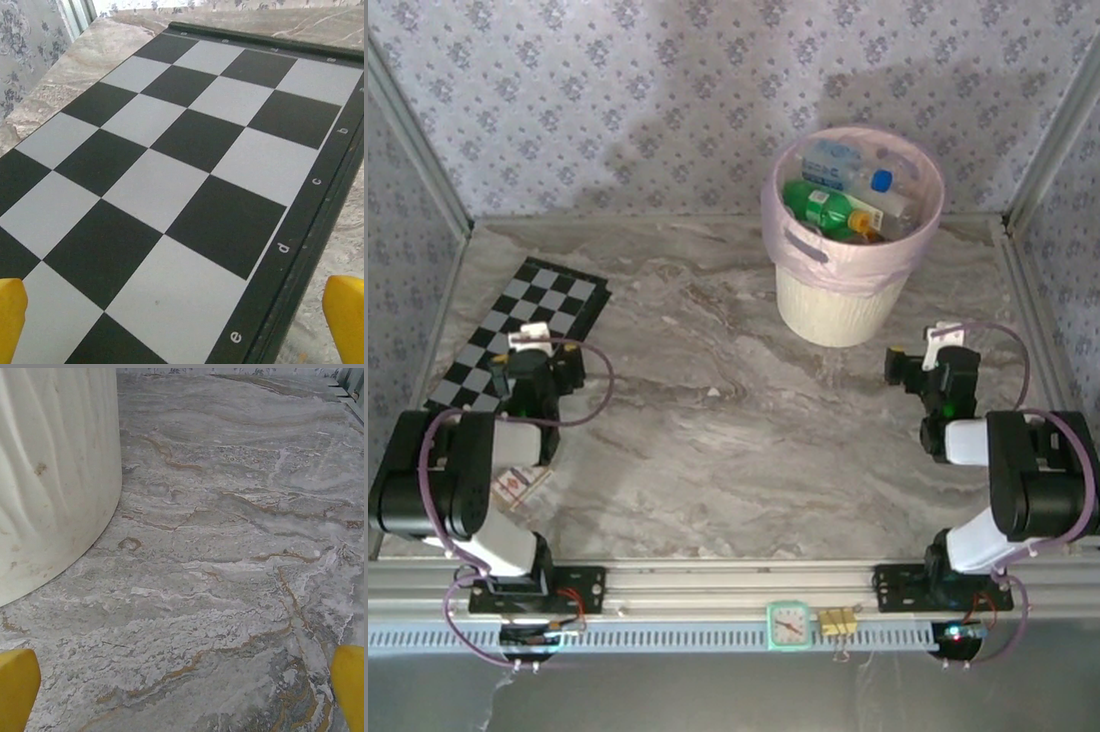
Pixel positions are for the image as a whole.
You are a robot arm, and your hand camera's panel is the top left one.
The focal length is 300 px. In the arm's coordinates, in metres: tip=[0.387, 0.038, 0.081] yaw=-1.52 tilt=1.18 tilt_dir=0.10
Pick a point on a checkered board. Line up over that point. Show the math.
Checkered board: pixel (172, 168)
Where the gripper would land: (179, 317)
Offset right in the image ≈ -0.002 m
Offset up in the image ≈ 0.074 m
Image right, in the arm's axes = (cos(yaw), sin(yaw)) = (cos(-1.52), sin(-1.52)) = (0.051, -0.999)
Image up, in the arm's axes = (-sin(yaw), cos(yaw)) = (0.999, 0.051)
Move = offset right * image right + offset up * image up = -0.002 * (0.051, -0.999) + 0.074 * (0.999, 0.051) = (0.074, 0.006) m
Goal = tip + move = (0.387, 0.038) + (0.074, 0.006) = (0.461, 0.044) m
Length of the move = sqrt(0.074^2 + 0.006^2) = 0.074 m
Lined up before moving (within 0.02 m)? 0.074 >= 0.02, so no
